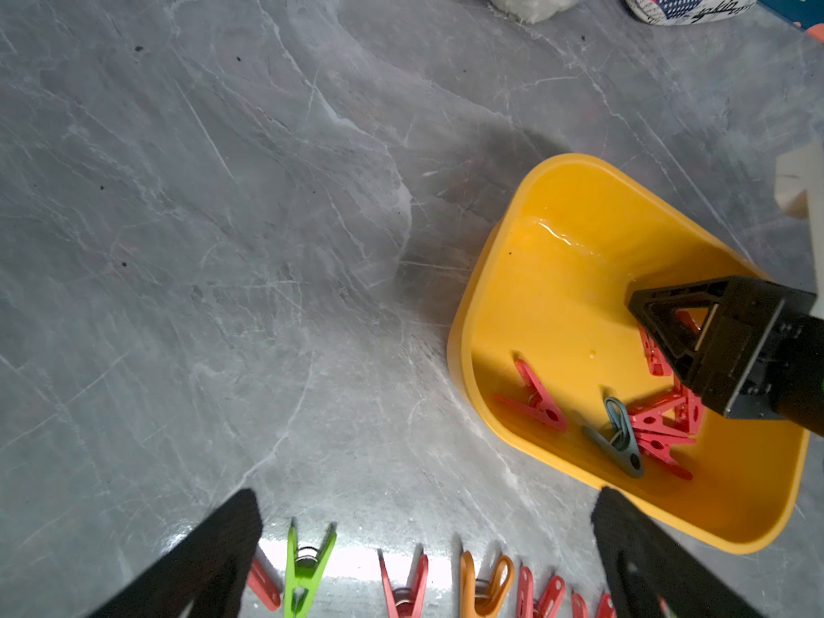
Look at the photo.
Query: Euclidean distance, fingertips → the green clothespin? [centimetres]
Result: 15.7
